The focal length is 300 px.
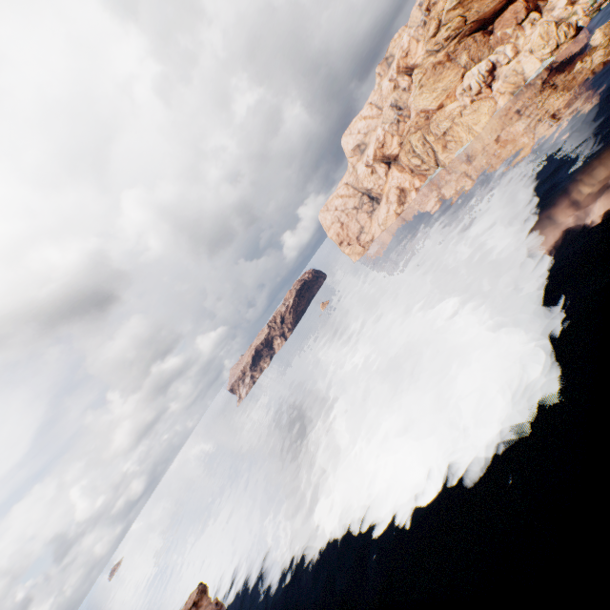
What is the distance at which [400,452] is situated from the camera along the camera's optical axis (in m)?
40.3

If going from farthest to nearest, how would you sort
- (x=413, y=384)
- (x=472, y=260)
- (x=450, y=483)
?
(x=472, y=260) → (x=413, y=384) → (x=450, y=483)

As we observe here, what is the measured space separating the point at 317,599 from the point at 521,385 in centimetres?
3508

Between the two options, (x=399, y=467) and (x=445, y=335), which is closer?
(x=399, y=467)

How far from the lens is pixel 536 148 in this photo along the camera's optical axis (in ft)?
193

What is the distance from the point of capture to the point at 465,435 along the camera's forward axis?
109 ft

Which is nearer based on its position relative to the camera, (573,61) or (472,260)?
(472,260)

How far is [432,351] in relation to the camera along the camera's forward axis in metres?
48.0

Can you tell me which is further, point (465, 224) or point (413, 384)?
point (465, 224)

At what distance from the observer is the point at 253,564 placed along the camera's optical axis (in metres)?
56.0

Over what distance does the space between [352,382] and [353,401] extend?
6.27 metres

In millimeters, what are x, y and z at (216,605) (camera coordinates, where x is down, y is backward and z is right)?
(56568, -57375, -16585)

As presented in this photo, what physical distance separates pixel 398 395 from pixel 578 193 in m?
37.3

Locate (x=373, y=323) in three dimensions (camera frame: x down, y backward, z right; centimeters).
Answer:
(470, -7706, 1722)

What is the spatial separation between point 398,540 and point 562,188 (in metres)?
51.7

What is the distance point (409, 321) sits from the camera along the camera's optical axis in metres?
60.6

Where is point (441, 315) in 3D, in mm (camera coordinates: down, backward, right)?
(1703, -51906, 23277)

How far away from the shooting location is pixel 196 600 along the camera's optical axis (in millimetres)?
64312

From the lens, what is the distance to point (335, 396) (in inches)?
2744

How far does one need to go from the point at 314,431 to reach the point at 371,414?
2101 cm

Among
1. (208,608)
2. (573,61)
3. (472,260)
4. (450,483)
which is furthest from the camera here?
(573,61)

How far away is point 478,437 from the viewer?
3156 centimetres

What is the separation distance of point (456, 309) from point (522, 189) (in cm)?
2581
